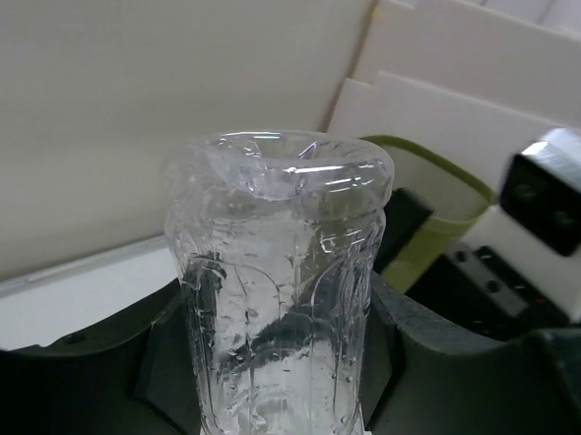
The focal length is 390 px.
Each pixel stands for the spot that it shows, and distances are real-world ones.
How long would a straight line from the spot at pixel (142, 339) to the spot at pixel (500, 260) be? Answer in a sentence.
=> It's about 17.1 centimetres.
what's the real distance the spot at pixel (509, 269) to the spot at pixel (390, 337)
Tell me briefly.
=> About 13.1 centimetres apart.
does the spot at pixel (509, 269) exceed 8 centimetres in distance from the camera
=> yes
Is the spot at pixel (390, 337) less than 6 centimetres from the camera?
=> no
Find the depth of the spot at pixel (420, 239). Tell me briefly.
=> Maybe 51.8 centimetres.
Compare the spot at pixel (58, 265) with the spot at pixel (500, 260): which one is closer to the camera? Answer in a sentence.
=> The spot at pixel (500, 260) is the nearer one.
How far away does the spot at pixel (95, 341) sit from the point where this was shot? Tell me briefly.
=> Somewhere near 7.3 centimetres.
